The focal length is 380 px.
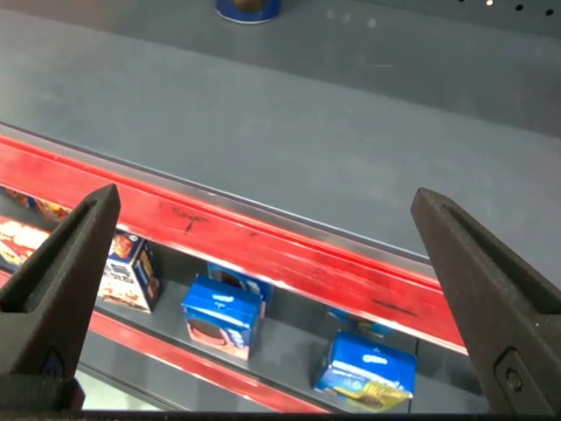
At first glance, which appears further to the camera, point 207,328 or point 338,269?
point 207,328

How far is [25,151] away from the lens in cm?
25.8

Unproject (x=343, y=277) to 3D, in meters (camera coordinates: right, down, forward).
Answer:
(0.037, 0.041, 0.238)

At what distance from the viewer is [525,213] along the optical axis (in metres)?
0.23

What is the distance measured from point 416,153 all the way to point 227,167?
0.12 metres

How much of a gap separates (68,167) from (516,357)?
0.27 m

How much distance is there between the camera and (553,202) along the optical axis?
241mm

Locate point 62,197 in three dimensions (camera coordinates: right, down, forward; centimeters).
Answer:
(-16.7, -1.0, 27.6)

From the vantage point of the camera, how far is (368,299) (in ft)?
0.80

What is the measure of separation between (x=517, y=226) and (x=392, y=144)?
86 mm

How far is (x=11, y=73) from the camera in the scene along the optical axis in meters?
0.28

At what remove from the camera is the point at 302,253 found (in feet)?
0.77

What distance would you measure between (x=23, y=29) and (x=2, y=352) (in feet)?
1.22

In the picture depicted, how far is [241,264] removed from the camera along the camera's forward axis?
258 millimetres

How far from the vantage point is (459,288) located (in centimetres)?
10.3

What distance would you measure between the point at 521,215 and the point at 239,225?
0.16 meters

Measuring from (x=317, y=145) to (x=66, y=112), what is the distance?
0.596ft

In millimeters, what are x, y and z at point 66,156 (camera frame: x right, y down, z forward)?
(-147, -37, 249)

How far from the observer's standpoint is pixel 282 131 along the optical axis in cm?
25.9

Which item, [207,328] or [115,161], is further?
[207,328]
